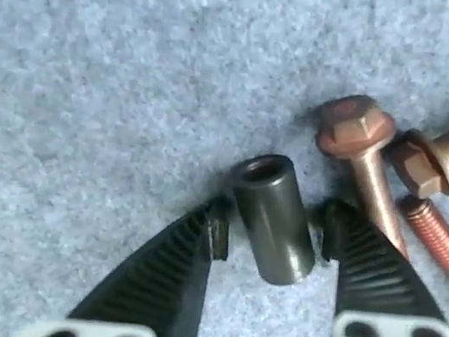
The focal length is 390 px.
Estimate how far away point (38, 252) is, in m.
0.134
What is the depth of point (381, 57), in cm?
11.5
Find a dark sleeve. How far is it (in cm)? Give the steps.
Location: (272, 220)
Endpoints: (257, 156), (291, 283)
Size in pixels = √((291 - 257)² + (283 - 156)²) = 131 px
True size ≈ 4.2 cm
Depth = focal length · true size / size in pixels = 390 · 4.2 / 131 = 12.5 cm
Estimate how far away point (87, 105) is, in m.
0.114
